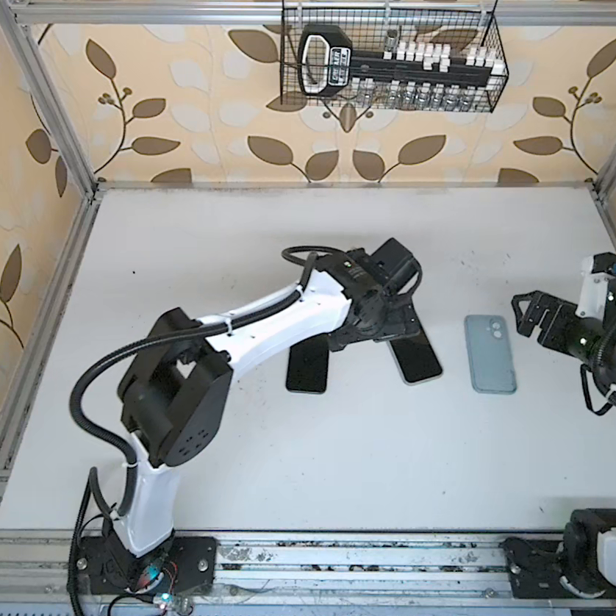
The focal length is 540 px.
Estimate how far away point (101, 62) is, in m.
1.027
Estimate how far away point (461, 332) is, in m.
0.991
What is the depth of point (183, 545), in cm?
76.5
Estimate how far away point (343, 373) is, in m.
0.948
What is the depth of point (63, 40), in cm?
100.0
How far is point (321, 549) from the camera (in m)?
0.776
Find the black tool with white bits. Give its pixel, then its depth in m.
(328, 62), 0.848 m
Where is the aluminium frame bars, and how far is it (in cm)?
(24, 15), 94.2 cm
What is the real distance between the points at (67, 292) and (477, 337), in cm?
80.0
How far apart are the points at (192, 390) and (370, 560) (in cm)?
46.4
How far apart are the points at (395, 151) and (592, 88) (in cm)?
40.4
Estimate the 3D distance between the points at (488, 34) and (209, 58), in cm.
50.5
